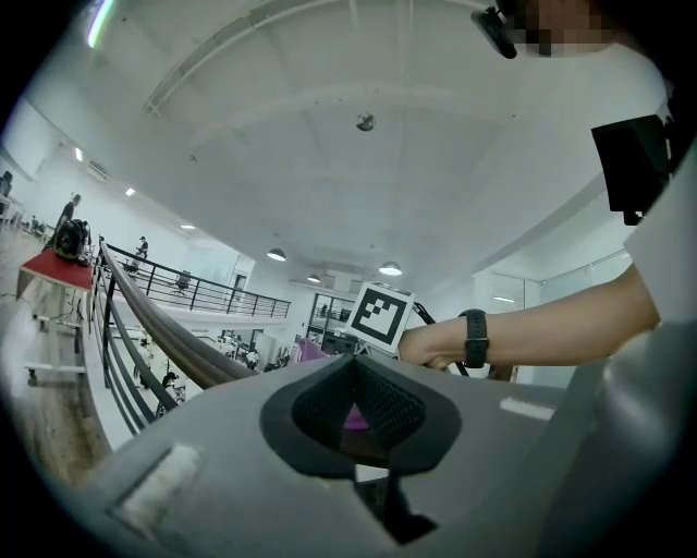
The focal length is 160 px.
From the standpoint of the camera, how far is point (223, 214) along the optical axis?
3.633 m

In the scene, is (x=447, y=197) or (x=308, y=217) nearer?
(x=447, y=197)

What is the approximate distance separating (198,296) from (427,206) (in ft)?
21.060

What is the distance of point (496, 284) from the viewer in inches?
99.01

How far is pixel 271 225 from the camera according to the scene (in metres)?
5.285

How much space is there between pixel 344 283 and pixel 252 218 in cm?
397.7

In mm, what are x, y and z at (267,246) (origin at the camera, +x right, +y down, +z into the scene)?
(-3098, -1033, 5679)

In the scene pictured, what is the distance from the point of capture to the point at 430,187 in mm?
2729

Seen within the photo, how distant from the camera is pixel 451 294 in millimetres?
3428

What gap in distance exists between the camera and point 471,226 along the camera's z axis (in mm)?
2330

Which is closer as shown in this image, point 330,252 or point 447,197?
point 447,197

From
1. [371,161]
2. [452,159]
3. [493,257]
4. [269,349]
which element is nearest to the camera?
[493,257]

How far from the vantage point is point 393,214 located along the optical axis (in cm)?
368.5

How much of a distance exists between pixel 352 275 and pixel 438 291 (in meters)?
3.332

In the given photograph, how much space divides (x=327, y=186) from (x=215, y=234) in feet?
10.664

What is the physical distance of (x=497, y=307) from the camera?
243.3cm

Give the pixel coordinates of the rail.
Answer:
(164, 338)

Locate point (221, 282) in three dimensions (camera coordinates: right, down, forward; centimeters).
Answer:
(-504.2, 31.6, 546.6)
